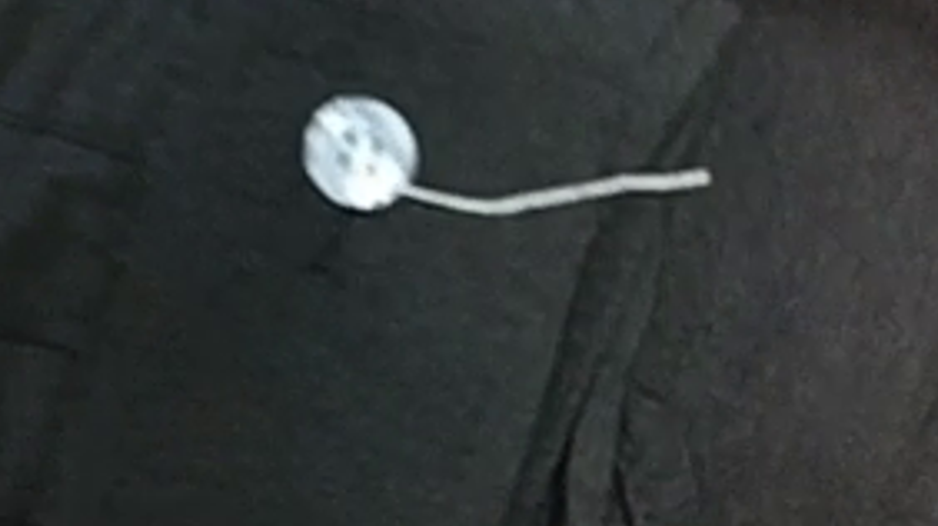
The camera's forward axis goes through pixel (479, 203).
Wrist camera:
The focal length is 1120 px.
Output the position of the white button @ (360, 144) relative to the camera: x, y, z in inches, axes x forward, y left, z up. [4.8, 0.5, 0.3]
